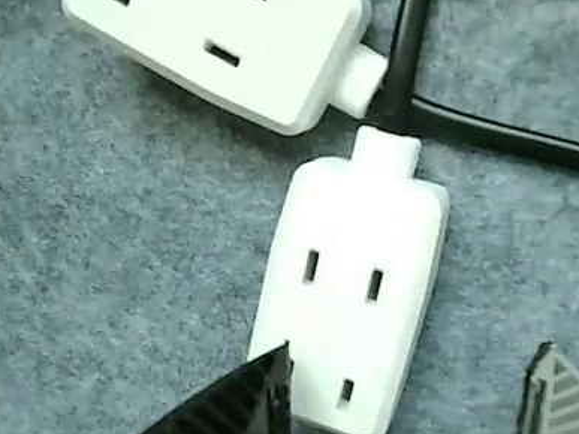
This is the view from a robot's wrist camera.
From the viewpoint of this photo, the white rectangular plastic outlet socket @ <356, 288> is 5.1 inches away.
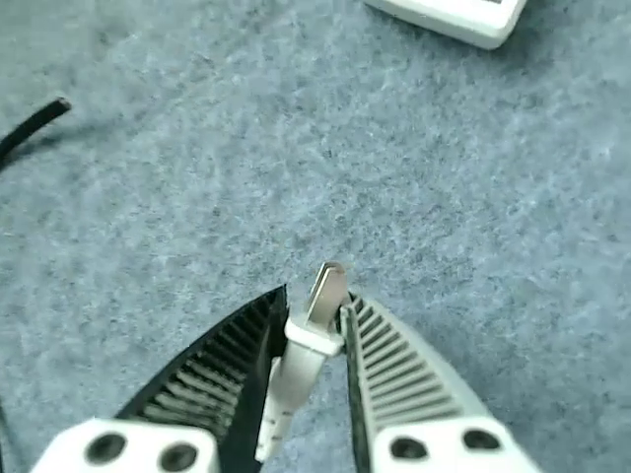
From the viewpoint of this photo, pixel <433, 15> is 5.0 inches away.
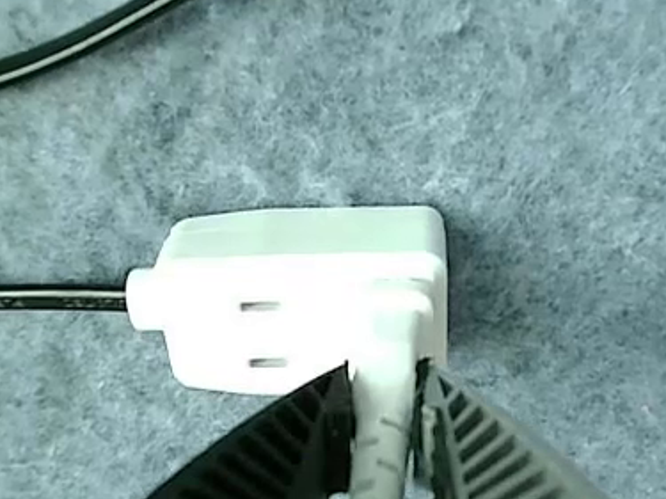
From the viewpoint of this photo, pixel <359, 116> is 4.3 inches away.
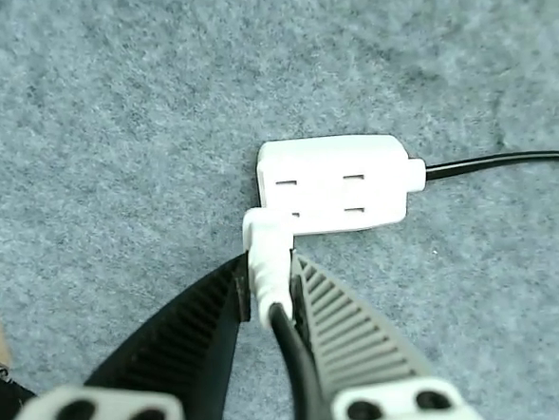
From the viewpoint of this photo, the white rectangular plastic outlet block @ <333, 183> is 5.5 inches away.
